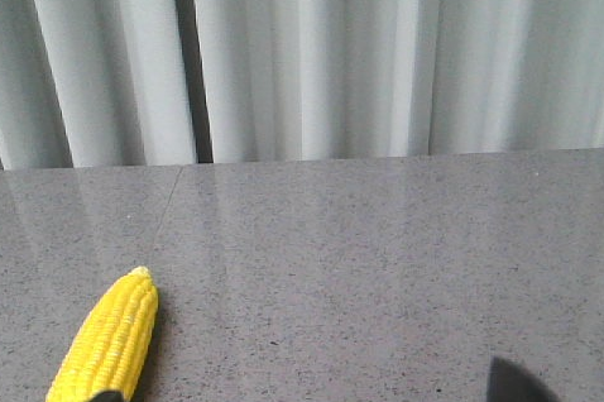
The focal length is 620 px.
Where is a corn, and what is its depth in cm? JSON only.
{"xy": [105, 357], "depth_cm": 39.0}
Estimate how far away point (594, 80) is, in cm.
74.8
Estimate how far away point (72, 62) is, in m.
0.71
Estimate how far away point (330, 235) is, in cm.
60.8
